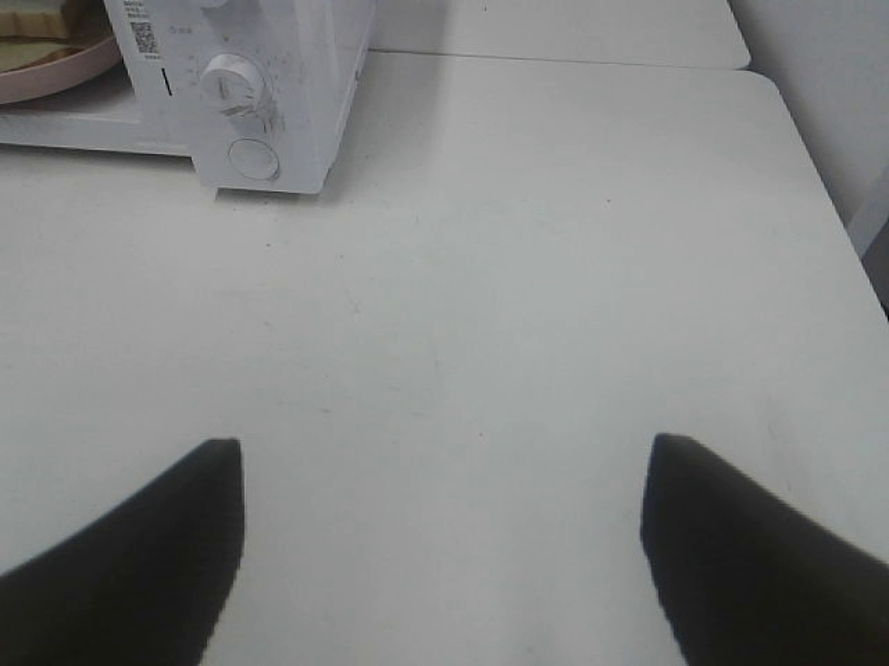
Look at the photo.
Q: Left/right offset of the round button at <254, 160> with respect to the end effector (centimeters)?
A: 12.9 centimeters to the left
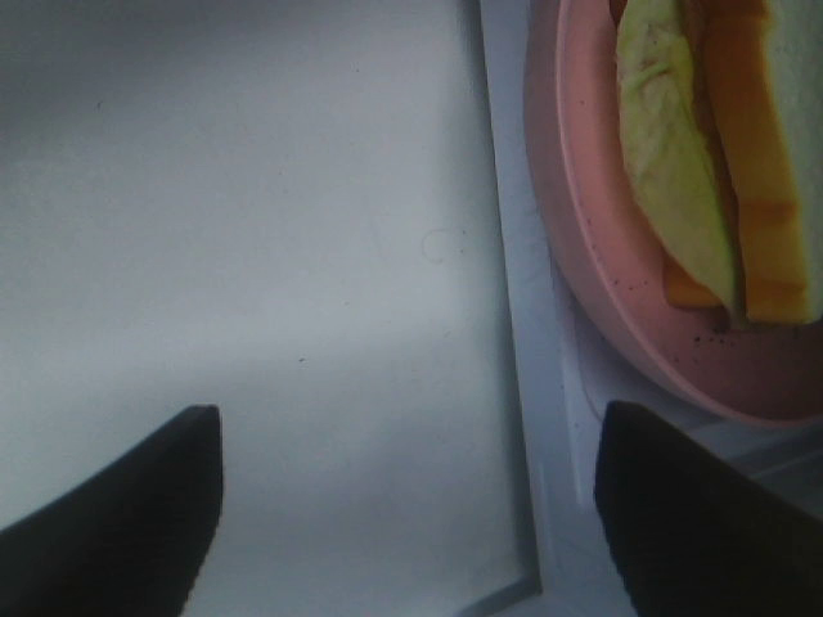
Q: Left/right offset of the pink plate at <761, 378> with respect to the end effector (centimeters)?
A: 12.5 centimeters to the right
